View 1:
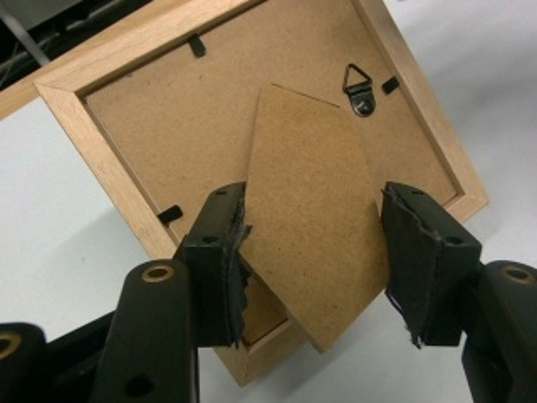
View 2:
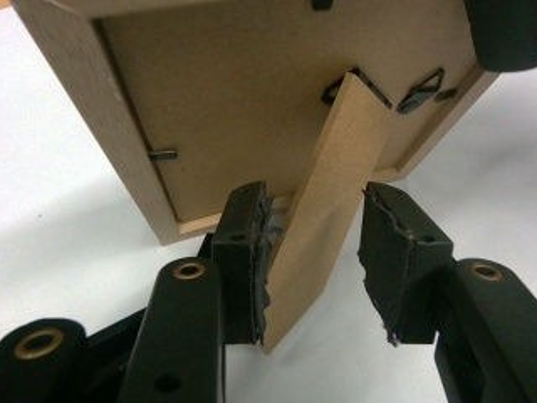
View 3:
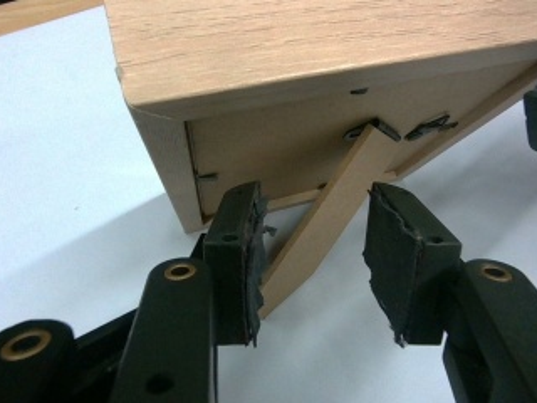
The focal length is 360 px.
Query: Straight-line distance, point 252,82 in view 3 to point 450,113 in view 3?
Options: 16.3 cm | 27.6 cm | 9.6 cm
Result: 9.6 cm
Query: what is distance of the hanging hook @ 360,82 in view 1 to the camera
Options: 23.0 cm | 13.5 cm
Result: 13.5 cm
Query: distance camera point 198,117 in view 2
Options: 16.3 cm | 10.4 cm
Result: 10.4 cm
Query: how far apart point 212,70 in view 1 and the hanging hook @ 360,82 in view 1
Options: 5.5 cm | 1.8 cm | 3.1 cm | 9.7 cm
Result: 5.5 cm
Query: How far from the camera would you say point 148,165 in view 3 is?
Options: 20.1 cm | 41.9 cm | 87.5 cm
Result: 20.1 cm
